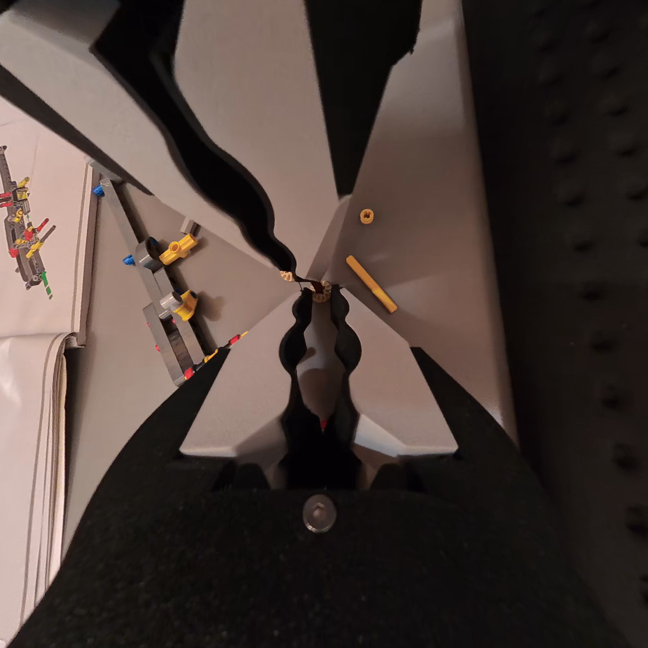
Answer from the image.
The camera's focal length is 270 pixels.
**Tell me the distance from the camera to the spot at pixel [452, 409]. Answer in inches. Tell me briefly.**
Roughly 2.9 inches from the viewpoint.

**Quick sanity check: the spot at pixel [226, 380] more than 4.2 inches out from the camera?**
No.

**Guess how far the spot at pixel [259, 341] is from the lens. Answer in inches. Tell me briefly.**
About 3.9 inches from the camera.

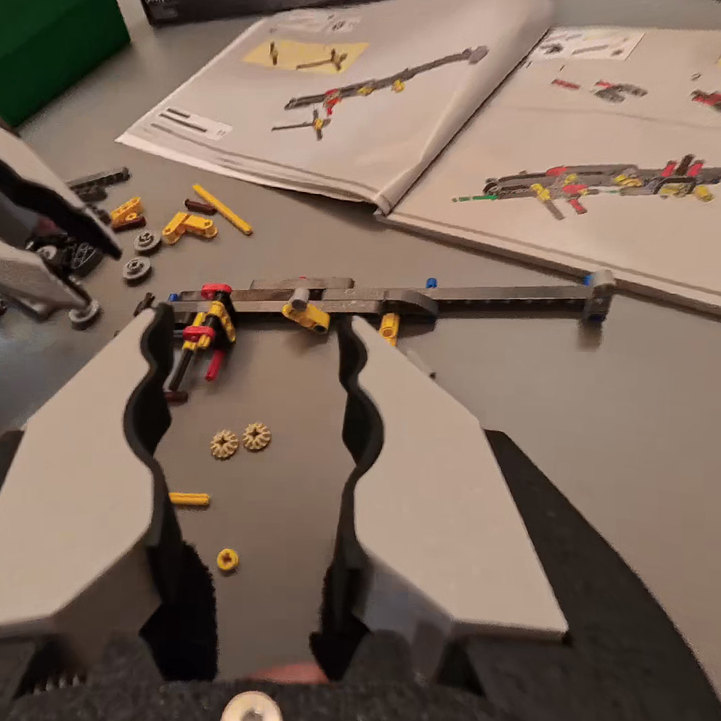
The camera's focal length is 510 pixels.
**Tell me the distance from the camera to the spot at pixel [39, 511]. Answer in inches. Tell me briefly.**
Roughly 2.7 inches from the viewpoint.

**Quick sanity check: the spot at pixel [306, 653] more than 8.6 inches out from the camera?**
No.

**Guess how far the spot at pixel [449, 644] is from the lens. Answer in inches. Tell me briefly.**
About 2.6 inches from the camera.

